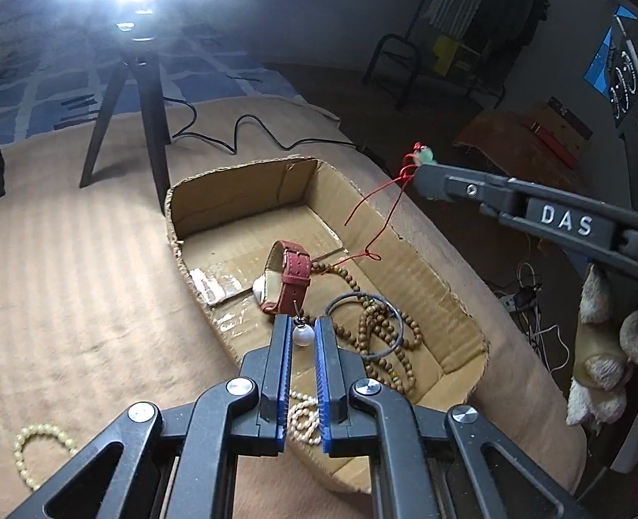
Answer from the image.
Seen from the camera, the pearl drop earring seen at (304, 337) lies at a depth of 23.0 cm.
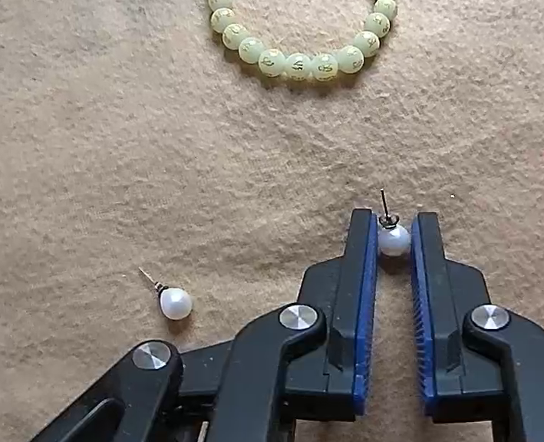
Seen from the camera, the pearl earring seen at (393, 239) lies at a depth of 12.3 cm.
